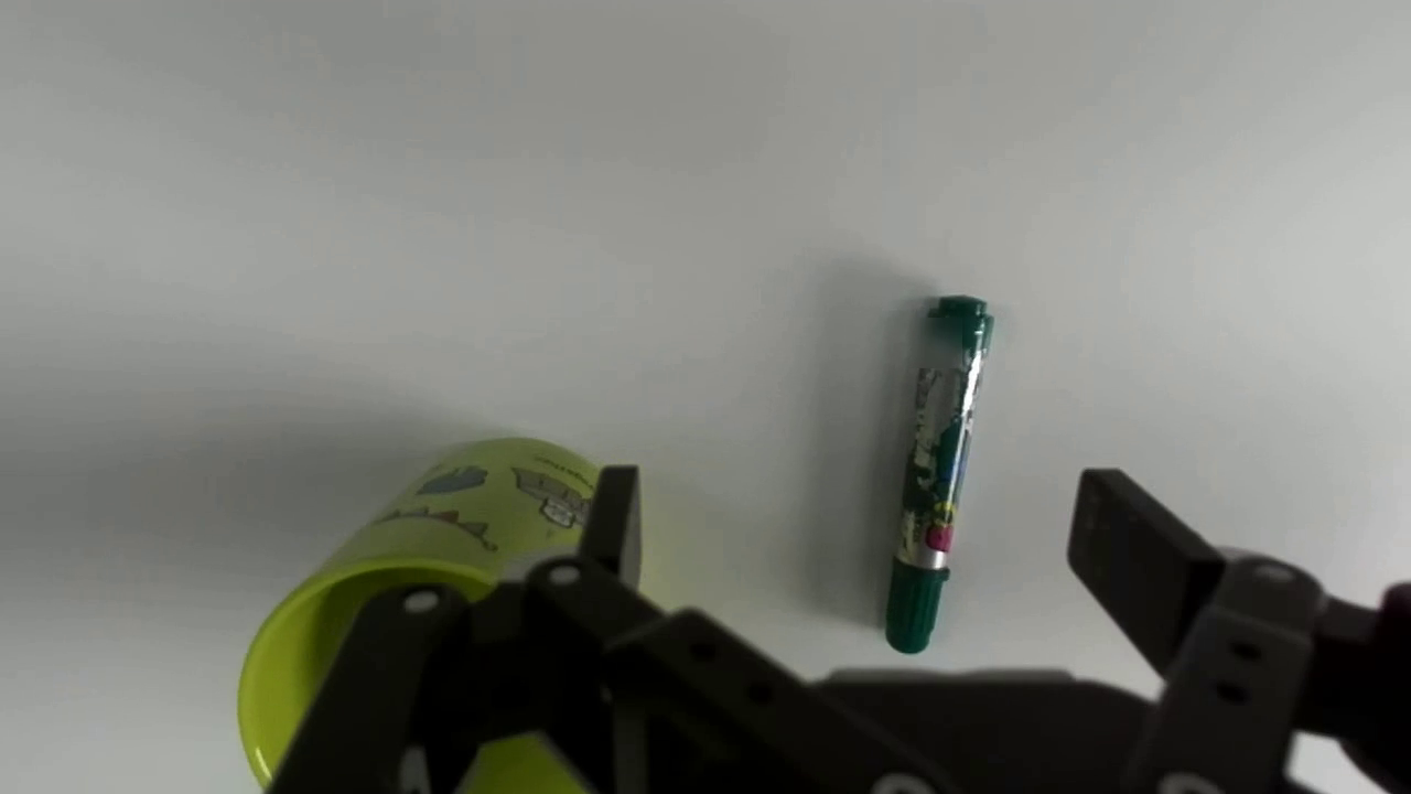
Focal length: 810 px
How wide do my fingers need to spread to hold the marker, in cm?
1.8
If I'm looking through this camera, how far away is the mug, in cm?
21.4
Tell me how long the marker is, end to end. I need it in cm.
12.1
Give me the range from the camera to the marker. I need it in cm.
25.5
